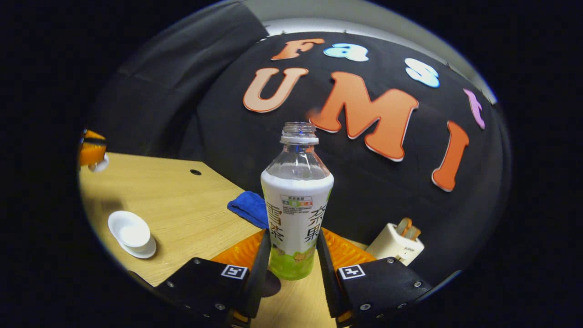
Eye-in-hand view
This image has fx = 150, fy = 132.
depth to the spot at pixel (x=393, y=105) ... 0.38 m
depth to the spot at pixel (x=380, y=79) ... 0.40 m
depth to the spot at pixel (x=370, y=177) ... 0.40 m
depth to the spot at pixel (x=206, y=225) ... 0.27 m
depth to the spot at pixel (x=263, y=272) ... 0.08 m
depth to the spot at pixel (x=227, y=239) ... 0.26 m
